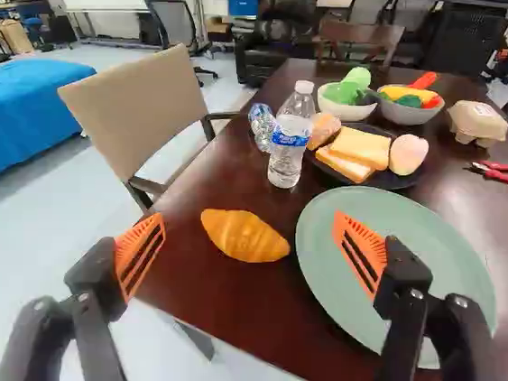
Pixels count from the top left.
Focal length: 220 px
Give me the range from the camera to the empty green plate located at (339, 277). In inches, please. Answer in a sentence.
From the viewpoint of this photo, the empty green plate located at (339, 277) is 11.5 inches away.
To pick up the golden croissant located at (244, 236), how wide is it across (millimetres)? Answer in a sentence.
Width-wise, the golden croissant located at (244, 236) comes in at 70 millimetres.
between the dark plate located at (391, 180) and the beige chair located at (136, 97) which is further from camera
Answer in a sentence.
Out of the dark plate located at (391, 180) and the beige chair located at (136, 97), the one further from the camera is the beige chair.
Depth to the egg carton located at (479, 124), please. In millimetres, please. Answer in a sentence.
Looking through the camera, the egg carton located at (479, 124) is about 501 millimetres away.
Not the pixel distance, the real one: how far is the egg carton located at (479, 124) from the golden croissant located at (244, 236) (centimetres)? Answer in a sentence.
The real-world distance between the egg carton located at (479, 124) and the golden croissant located at (244, 236) is approximately 62.2 centimetres.
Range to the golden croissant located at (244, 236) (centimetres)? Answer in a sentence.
The golden croissant located at (244, 236) is at a depth of 30.0 centimetres.
